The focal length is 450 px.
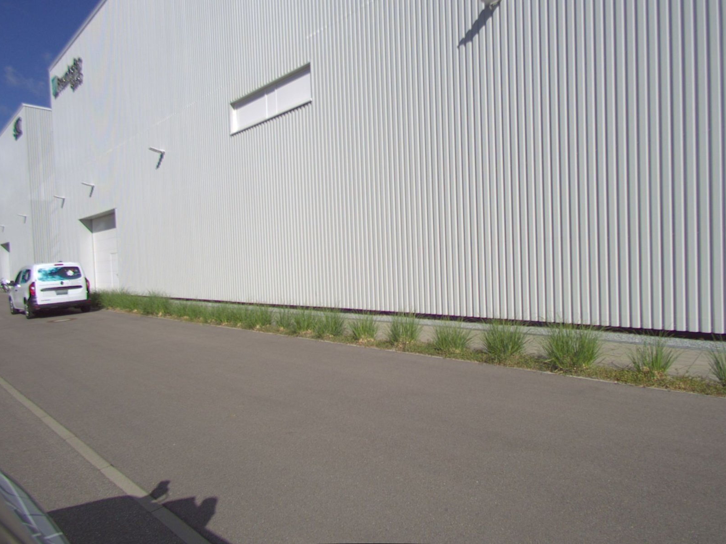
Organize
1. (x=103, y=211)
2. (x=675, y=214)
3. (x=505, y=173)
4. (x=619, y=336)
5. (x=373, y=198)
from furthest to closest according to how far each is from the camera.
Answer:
(x=103, y=211), (x=373, y=198), (x=505, y=173), (x=619, y=336), (x=675, y=214)

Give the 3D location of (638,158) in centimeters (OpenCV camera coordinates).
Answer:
(423, -170, 681)

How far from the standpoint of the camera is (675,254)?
6.60 metres

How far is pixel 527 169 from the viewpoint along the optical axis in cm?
804

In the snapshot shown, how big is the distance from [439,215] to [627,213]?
3.54 metres

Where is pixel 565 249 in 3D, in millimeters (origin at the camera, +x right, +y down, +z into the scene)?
(3477, -376, 7667)

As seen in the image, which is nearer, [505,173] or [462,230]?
[505,173]

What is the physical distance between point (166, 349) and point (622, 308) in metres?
8.18

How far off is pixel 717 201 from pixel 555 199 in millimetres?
2257

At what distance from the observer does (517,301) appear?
830 centimetres

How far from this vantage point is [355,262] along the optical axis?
1120 cm

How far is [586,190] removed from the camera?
7.34 meters

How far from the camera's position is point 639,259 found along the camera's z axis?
22.4 ft

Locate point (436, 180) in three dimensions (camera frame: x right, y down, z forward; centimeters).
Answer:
(156, -186, 940)

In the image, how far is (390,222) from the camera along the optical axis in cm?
1036

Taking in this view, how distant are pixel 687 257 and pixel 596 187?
5.46 feet

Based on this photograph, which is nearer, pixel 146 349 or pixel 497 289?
pixel 497 289

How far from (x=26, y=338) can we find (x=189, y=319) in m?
3.99

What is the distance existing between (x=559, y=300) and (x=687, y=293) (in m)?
1.85

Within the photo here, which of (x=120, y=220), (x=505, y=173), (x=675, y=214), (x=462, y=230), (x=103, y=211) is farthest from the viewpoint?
(x=103, y=211)

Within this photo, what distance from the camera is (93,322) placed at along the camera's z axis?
14330 mm

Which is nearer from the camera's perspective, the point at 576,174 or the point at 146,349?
the point at 576,174

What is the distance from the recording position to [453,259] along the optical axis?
9.24 m
